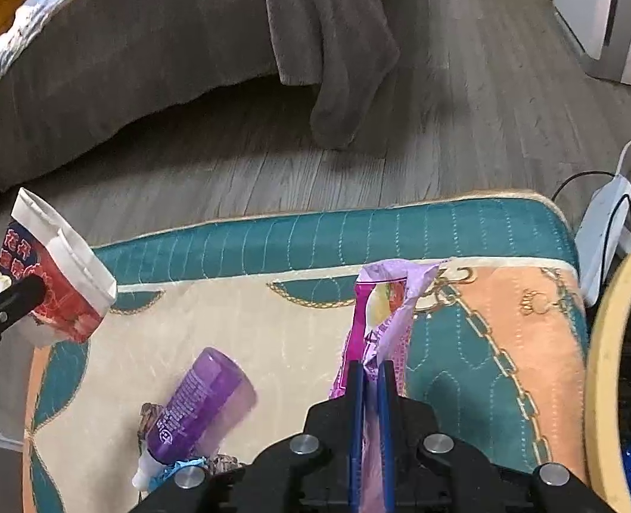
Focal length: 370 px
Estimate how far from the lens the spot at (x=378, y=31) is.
60.1 cm.
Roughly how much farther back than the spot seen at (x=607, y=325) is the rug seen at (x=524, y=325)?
4.6 cm.
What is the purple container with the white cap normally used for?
holding a liquid or similar product
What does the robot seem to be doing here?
picking up wrappers and other small items
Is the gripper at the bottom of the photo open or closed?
It is closed around something.
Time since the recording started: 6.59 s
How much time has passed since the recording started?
6.59 s
